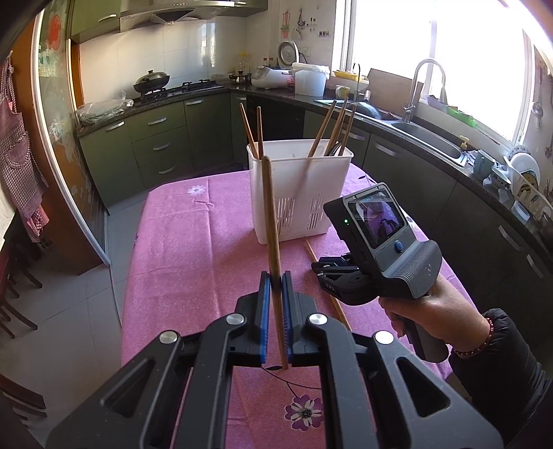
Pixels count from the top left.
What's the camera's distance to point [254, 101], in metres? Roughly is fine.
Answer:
1.29 m.
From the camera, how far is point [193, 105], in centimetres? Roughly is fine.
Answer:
Depth: 138 cm.
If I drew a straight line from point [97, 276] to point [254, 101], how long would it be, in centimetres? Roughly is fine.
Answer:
I get 160 cm.
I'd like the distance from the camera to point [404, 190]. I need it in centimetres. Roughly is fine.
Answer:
The camera is 72 cm from point [404, 190].
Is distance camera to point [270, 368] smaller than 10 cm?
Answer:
no
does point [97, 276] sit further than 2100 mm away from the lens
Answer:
no
